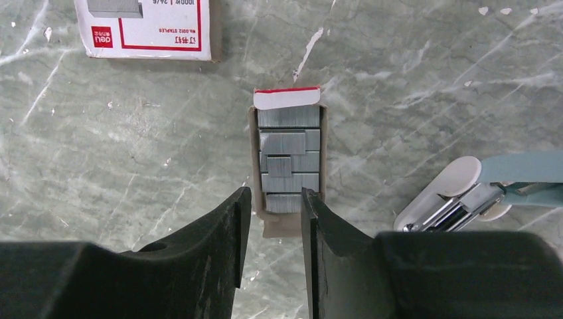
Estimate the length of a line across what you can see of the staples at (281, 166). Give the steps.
Real size ≈ 1.5 cm
Opposite edges: (266, 166), (291, 166)
Apparent size = 291 - 266 = 25 px
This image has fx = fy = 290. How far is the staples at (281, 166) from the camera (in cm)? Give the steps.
Distance from the camera = focal length × real size / apparent size = 290 × 1.5 / 25 = 17.4 cm
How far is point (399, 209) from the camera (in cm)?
18.1
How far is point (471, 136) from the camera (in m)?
0.163
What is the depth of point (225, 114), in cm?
17.0
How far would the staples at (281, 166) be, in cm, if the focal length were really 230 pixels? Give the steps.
Distance from the camera = focal length × real size / apparent size = 230 × 1.5 / 25 = 13.8 cm
